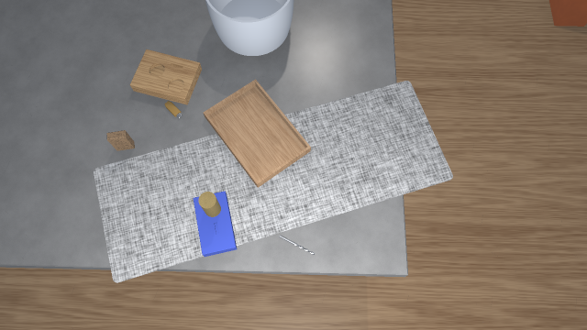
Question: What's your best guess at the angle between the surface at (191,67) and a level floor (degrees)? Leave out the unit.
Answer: 1

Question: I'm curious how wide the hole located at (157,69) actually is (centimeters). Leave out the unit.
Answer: 2.8

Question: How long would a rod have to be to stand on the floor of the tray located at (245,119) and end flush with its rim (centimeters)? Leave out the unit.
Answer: 1.5

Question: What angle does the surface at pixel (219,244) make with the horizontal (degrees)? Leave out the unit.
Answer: 0

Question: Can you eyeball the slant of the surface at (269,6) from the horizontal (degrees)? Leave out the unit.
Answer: 0

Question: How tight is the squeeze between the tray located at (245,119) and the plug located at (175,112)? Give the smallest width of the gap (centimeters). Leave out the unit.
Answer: 4.0

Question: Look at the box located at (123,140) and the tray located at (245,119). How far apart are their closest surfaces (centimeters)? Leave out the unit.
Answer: 12.8

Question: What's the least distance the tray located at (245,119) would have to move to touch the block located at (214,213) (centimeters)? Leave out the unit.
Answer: 4.8

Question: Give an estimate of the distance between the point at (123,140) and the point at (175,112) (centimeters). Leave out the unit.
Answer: 10.5

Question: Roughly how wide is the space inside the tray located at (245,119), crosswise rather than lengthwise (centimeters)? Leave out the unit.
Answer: 10.4

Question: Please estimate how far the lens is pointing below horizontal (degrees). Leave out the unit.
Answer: 70

